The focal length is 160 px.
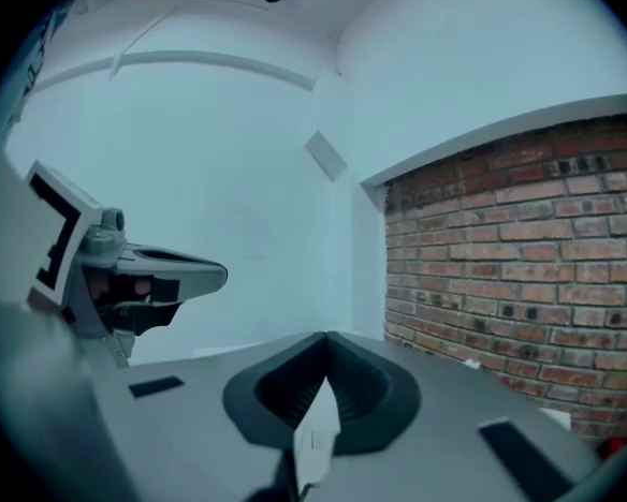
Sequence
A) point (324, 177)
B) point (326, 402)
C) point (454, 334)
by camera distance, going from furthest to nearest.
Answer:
1. point (324, 177)
2. point (454, 334)
3. point (326, 402)

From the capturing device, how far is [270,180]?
67.6 centimetres

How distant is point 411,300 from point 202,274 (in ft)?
2.377

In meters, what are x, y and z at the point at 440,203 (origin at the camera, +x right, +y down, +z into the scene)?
(0.481, -0.184, 0.502)

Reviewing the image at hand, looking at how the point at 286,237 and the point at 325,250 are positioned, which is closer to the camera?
the point at 286,237

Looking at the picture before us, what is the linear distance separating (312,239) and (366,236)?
0.813 feet

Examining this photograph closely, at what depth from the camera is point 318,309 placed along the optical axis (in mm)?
741

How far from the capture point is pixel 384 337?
70.9 cm

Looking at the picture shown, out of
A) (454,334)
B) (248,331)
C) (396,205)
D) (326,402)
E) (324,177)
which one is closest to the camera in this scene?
(326,402)

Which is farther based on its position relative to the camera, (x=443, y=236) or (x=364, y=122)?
(x=364, y=122)

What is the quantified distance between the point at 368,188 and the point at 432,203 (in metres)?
0.304

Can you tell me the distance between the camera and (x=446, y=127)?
33.6 cm

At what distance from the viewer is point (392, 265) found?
2.313 feet

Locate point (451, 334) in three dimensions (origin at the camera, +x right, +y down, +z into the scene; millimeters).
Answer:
(496, 304, 433)

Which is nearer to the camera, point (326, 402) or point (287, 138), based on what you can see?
point (326, 402)

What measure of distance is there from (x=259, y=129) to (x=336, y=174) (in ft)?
1.452

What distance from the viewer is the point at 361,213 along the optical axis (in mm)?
705

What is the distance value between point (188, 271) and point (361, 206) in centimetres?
71.0

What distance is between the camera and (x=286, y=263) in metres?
0.691

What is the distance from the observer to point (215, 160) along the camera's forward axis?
1.886 ft

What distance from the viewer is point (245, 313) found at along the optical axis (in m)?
0.603

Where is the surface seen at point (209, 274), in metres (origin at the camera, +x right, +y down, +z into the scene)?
(-0.096, 0.021, 0.137)

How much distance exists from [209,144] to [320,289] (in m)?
0.822
